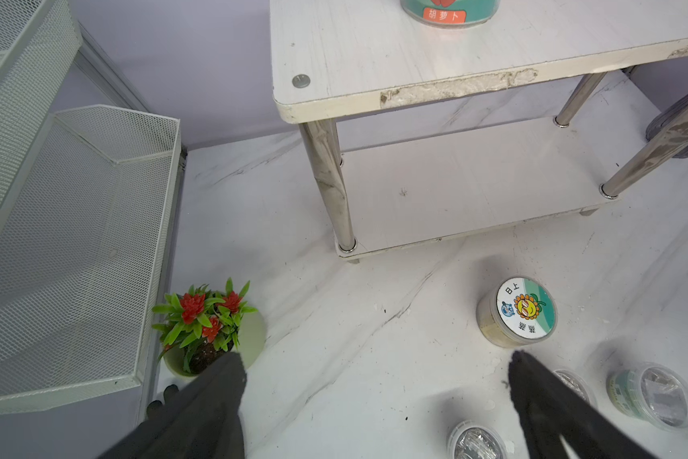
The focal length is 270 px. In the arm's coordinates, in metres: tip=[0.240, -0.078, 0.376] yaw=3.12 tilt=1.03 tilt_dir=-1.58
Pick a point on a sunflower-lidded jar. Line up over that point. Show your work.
Sunflower-lidded jar: at (515, 310)
Where the gripper would land: (383, 388)
Gap right in the image: about 0.178 m
Gap up in the image: about 0.083 m
Image right, in the arm's axes = (cos(yaw), sin(yaw)) = (cos(3.12), sin(3.12)) = (-1.000, 0.022)
Image up, in the arm's axes = (-sin(yaw), cos(yaw)) = (-0.022, -1.000)
Move = gap right * image right + gap up * image up = 0.178 * (-1.000, 0.022) + 0.083 * (-0.022, -1.000) = (-0.180, -0.079) m
Target = tip + move = (0.240, -0.078) + (-0.180, -0.079) = (0.060, -0.157) m
Length of the move = sqrt((-0.180)^2 + (-0.079)^2) = 0.197 m
Lined up already (within 0.02 m)? 0.197 >= 0.02, so no
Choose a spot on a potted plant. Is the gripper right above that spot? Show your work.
Potted plant: at (202, 327)
Where the gripper would land: (383, 388)
Gap right in the image: about -0.200 m
Gap up in the image: about 0.053 m
Image right, in the arm's axes = (cos(yaw), sin(yaw)) = (cos(3.12), sin(3.12)) = (-1.000, 0.022)
Image up, in the arm's axes = (-sin(yaw), cos(yaw)) = (-0.022, -1.000)
Move = gap right * image right + gap up * image up = -0.200 * (-1.000, 0.022) + 0.053 * (-0.022, -1.000) = (0.199, -0.057) m
Target = tip + move = (0.240, -0.078) + (0.199, -0.057) = (0.439, -0.135) m
Length of the move = sqrt(0.199^2 + (-0.057)^2) = 0.207 m
Lined up (within 0.02 m)? 0.207 >= 0.02, so no
